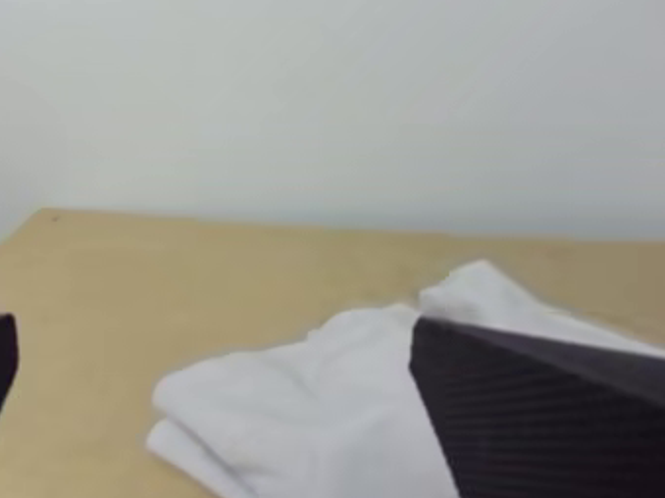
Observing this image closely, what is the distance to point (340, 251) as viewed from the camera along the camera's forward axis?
21.00 inches

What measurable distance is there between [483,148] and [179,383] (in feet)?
1.199

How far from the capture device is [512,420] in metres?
0.085

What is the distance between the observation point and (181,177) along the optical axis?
0.562 metres

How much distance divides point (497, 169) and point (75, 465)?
42.7cm

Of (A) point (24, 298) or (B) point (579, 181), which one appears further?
(B) point (579, 181)

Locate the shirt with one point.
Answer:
(358, 467)

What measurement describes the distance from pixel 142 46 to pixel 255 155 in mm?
131

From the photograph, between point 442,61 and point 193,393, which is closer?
point 193,393

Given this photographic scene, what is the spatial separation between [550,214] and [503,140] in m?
0.086

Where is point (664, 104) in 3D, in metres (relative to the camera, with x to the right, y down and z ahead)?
(0.311, -0.120, 0.564)

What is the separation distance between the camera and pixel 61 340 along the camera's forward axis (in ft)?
1.219

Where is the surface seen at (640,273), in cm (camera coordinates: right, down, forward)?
(25.5, 2.7, 52.0)

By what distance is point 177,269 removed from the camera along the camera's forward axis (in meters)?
0.479

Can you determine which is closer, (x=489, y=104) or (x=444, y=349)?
(x=444, y=349)

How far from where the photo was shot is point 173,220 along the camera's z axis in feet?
1.858

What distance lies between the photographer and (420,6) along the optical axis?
518 mm

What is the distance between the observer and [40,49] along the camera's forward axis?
0.512 meters
